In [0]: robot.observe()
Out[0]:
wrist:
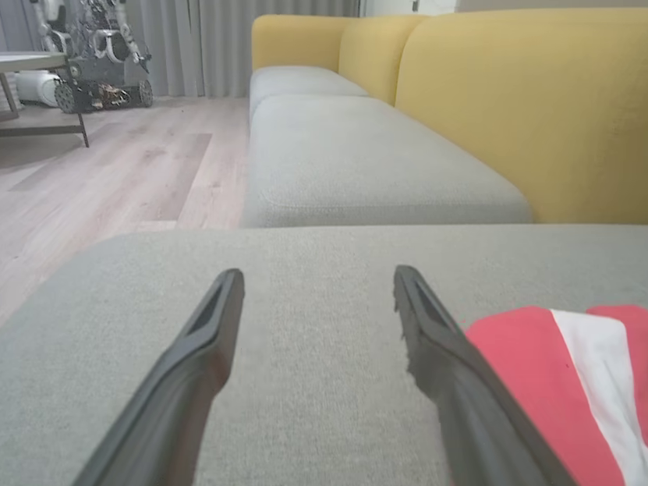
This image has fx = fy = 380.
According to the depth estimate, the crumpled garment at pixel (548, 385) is 0.7 feet from the camera.
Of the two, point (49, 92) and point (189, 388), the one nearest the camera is point (189, 388).
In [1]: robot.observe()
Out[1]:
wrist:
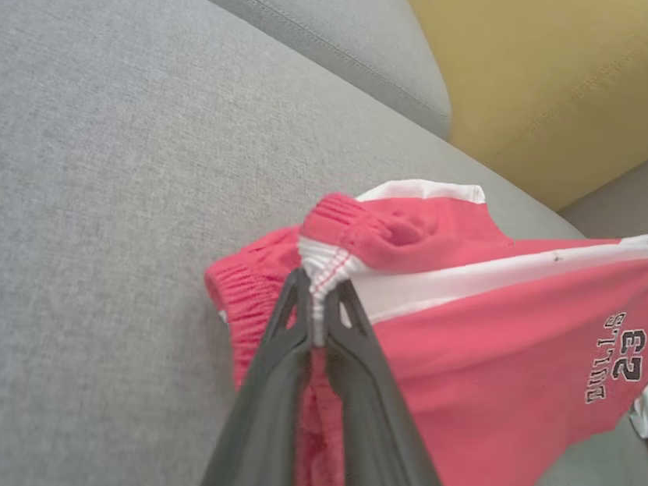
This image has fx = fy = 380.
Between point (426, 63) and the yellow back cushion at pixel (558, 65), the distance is 0.7 feet.
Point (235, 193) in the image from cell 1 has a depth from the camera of 0.7 feet.
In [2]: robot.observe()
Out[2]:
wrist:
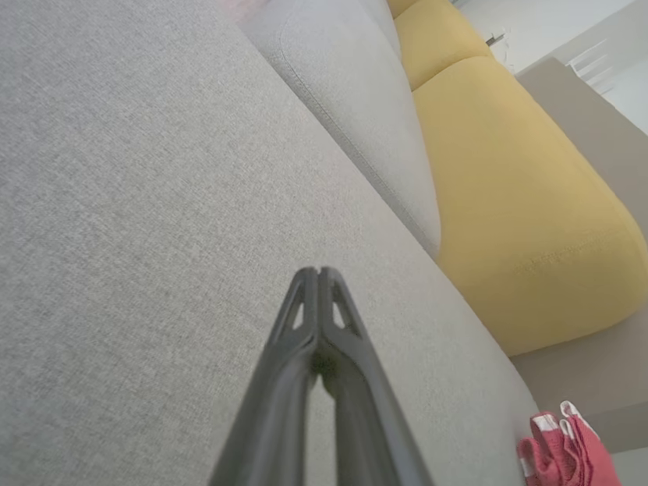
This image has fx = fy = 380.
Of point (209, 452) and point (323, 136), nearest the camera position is point (209, 452).
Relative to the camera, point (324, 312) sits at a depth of 0.3 feet.
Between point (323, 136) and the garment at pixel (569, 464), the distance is 1.5 feet.
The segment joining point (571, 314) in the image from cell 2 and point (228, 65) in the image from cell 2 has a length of 2.7 feet.
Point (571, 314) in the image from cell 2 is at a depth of 2.6 feet.
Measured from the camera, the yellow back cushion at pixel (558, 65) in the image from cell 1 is 2.0 feet away.
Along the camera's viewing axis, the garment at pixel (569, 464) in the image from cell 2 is 1.4 feet out.
